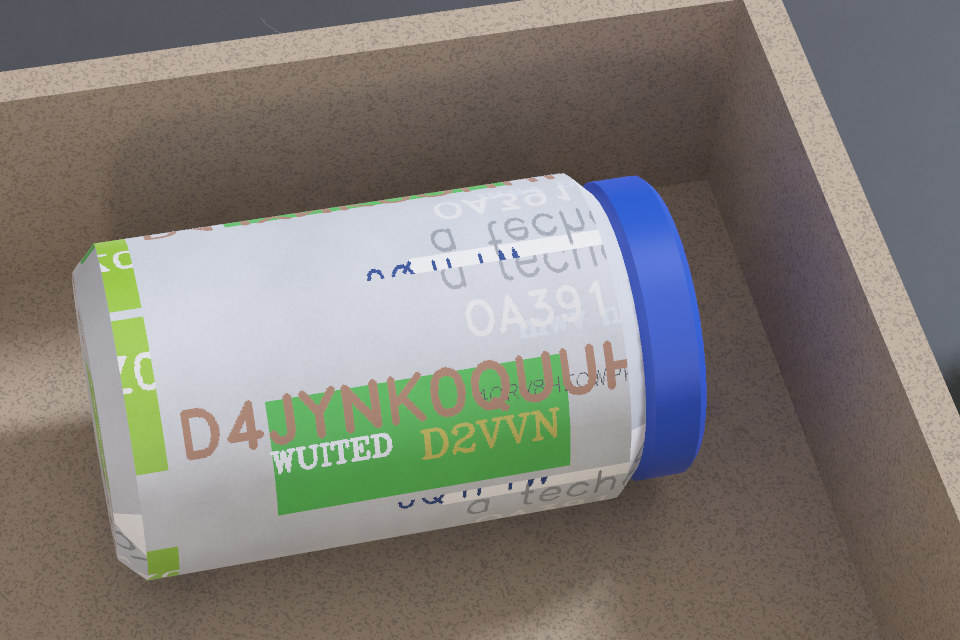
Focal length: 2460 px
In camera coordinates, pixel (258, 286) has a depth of 22.0 inches.
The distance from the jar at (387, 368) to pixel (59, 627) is 4.3 inches.
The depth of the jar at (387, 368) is 21.8 inches.
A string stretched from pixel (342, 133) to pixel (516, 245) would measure 3.4 inches.
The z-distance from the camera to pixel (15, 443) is 24.6 inches.
